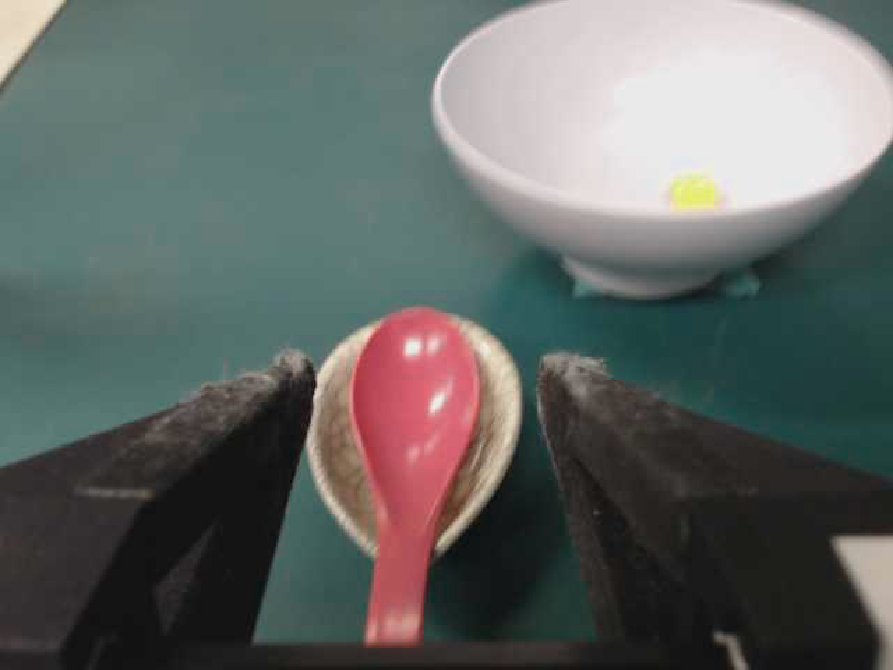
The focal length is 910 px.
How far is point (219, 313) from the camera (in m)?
0.35
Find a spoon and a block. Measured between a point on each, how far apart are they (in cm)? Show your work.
Spoon: pixel (415, 405), depth ≈ 26.6 cm
Block: pixel (694, 191), depth ≈ 33.7 cm
Offset in the image plane ≈ 12.6 cm
Depth offset = 33.7 - 26.6 = 7.1 cm
Total distance = √(offset in the image plane² + depth offset²) = √(12.6² + 7.1²) = 14.5 cm
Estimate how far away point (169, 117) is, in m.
0.46
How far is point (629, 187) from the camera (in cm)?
36.6
